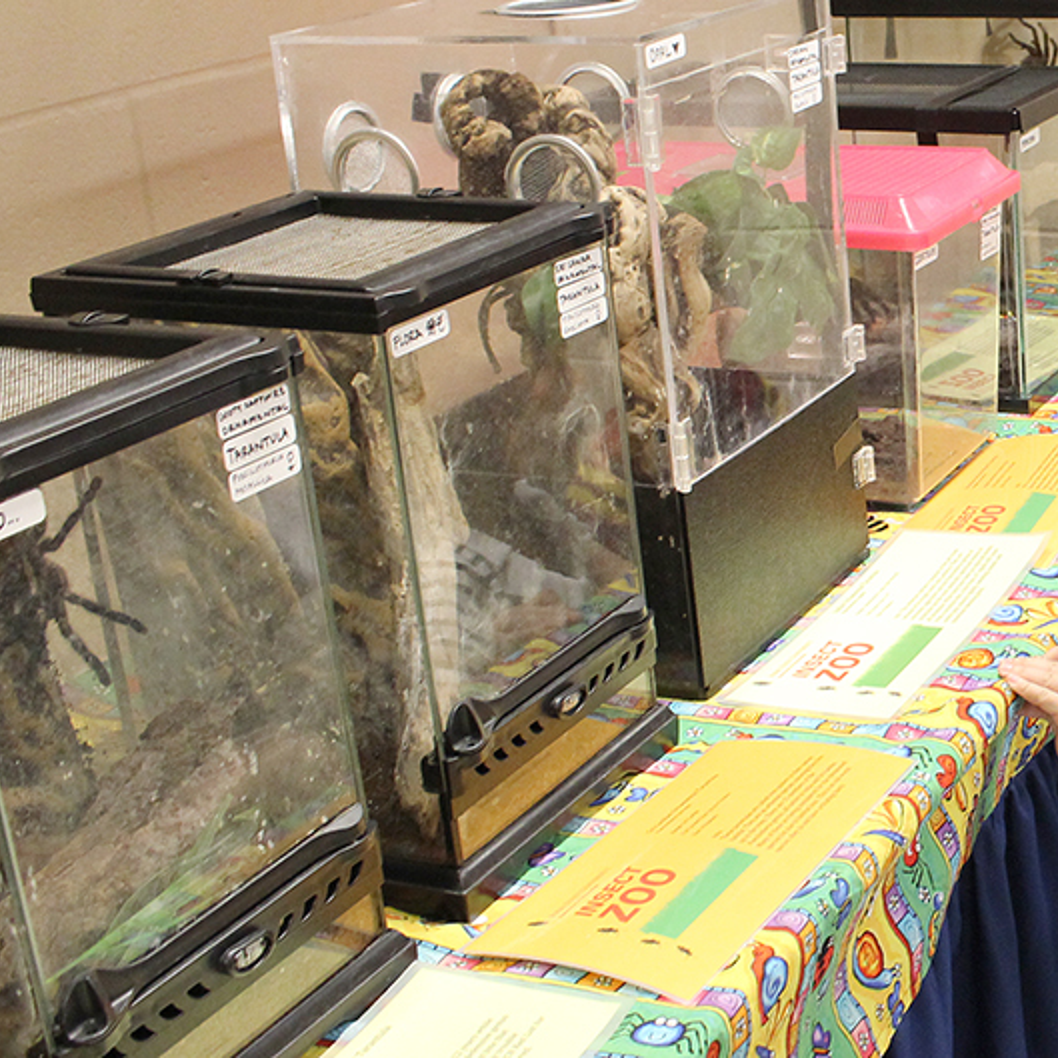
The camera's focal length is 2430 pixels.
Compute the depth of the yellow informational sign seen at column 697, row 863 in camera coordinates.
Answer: Seen from the camera, the yellow informational sign seen at column 697, row 863 lies at a depth of 1.61 m.
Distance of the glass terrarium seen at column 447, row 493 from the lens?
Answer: The glass terrarium seen at column 447, row 493 has a depth from the camera of 1.57 m.
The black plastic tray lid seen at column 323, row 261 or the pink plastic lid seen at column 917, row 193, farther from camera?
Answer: Of the black plastic tray lid seen at column 323, row 261 and the pink plastic lid seen at column 917, row 193, the one sitting further away is the pink plastic lid.
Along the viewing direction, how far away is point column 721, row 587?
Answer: The image puts point column 721, row 587 at a depth of 1.87 m.
